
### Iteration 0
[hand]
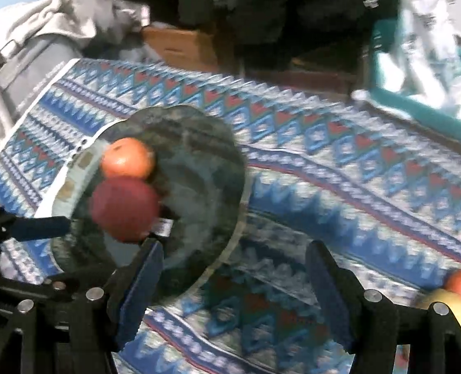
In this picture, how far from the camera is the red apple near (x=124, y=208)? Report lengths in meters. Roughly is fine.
0.23
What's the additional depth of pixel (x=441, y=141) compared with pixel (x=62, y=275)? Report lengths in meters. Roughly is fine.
0.21
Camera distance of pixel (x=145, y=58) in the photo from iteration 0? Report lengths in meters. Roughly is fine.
0.80
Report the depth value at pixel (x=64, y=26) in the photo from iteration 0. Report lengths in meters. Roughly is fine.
0.41

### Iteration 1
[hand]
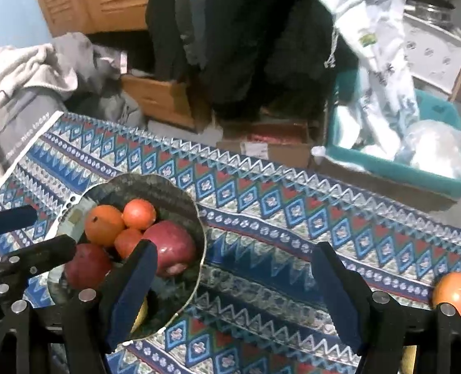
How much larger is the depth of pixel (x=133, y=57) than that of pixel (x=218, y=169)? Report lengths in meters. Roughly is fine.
0.49
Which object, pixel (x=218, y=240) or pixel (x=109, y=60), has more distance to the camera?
pixel (x=109, y=60)
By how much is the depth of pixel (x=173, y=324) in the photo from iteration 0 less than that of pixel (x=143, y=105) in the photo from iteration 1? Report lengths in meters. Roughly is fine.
0.71

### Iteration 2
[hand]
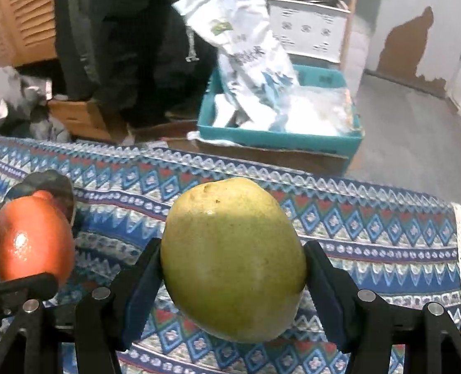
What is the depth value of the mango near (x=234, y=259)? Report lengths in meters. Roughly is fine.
0.09
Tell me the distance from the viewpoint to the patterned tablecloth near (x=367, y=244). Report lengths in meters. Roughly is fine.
0.33
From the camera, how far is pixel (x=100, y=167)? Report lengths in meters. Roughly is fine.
0.42

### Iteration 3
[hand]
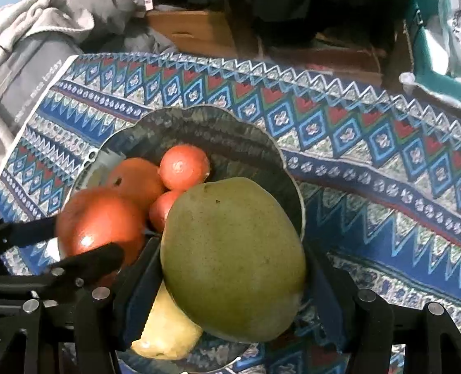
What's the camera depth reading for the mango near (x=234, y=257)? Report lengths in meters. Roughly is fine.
0.09
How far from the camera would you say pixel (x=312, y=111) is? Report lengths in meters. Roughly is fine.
0.24
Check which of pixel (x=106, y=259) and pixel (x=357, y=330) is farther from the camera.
pixel (x=106, y=259)
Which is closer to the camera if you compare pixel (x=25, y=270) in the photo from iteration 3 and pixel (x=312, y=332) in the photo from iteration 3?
pixel (x=312, y=332) in the photo from iteration 3
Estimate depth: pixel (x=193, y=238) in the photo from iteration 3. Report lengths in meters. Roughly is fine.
0.09
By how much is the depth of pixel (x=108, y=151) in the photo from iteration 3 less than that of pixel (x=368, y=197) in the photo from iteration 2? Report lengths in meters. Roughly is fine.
0.10
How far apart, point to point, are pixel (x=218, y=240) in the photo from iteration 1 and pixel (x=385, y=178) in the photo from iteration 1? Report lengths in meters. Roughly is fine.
0.34
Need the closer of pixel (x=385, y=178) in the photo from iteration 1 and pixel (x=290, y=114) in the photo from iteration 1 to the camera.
pixel (x=385, y=178) in the photo from iteration 1
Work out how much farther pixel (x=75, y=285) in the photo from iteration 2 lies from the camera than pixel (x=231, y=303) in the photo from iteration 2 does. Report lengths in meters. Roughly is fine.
0.19
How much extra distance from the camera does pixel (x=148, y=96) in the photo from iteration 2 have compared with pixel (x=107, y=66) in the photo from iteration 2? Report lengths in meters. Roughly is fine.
0.16
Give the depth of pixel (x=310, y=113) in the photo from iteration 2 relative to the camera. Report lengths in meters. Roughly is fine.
0.51
